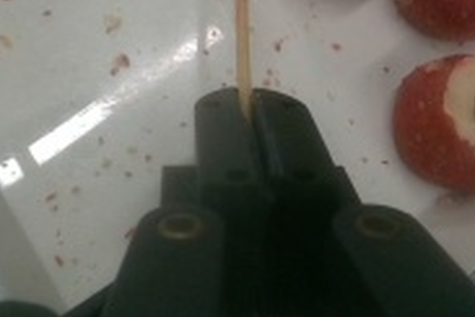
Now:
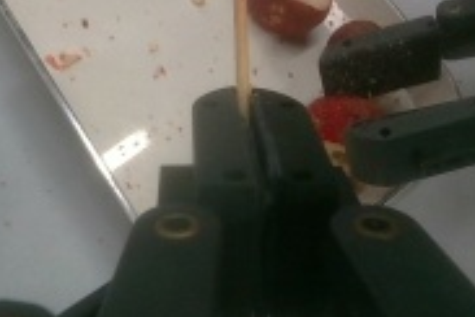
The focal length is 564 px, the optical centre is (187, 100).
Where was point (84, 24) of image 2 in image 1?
out of view
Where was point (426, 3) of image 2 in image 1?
out of view
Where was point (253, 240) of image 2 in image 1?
on the gripper
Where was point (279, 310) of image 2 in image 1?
on the gripper
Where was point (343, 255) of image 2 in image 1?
on the gripper
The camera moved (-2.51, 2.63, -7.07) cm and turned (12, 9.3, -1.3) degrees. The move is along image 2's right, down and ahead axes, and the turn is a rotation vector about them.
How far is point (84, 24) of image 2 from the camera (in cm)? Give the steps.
In image 1: out of view, so can't triangulate
Depth by eye ≈ 18.8 cm
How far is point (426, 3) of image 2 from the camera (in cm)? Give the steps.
In image 1: out of view, so can't triangulate
Depth by eye ≈ 27.7 cm
